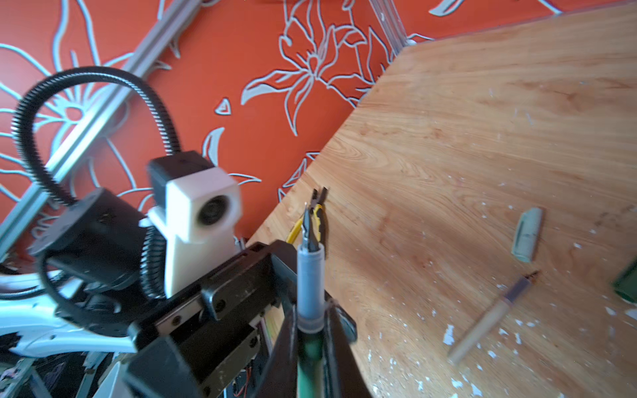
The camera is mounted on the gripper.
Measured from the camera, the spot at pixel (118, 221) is 16.9 centimetres away.
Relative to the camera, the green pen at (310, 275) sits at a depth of 8.0 centimetres.
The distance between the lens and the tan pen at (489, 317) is 22.6 centimetres.
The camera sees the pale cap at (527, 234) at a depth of 23.9 centimetres.
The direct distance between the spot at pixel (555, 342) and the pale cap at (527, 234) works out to 9.3 centimetres.
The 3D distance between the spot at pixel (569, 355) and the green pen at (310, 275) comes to 26.5 centimetres.
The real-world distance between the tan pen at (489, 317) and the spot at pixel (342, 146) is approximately 44.2 centimetres.
